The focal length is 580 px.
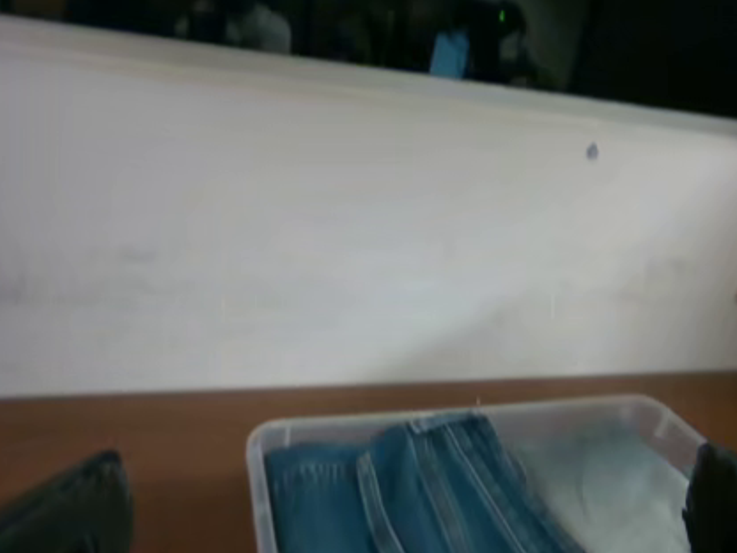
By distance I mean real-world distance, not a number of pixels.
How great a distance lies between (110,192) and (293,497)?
38.0 cm

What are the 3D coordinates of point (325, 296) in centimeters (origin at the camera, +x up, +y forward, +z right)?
(-2.4, 70.0, -5.1)

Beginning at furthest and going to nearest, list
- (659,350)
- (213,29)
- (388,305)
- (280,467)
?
(659,350) > (388,305) > (213,29) > (280,467)

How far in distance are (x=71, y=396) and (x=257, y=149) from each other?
345 millimetres

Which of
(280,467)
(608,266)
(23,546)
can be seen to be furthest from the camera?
(608,266)

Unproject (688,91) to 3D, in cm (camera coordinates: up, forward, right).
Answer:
(25.3, 74.7, 43.6)

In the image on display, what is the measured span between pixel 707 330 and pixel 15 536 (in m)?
1.007

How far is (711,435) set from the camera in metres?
0.734

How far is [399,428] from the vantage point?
44.1cm

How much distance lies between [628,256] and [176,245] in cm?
59.3

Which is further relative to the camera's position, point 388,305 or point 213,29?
point 388,305

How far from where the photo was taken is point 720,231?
0.815 metres

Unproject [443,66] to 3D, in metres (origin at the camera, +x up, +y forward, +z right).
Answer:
(0.243, 0.659, 0.088)

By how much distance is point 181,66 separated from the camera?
57.3cm

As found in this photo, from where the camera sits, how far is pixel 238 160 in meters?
0.617

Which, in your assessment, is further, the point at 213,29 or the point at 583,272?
the point at 583,272

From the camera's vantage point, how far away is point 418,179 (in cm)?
67.2

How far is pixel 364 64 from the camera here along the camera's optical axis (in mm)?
638

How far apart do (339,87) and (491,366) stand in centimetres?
42.9

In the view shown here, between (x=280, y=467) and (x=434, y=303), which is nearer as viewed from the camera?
(x=280, y=467)

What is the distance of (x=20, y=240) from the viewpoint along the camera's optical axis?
0.596 meters

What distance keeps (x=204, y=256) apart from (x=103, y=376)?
181 mm

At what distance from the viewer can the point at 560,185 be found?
0.721 meters
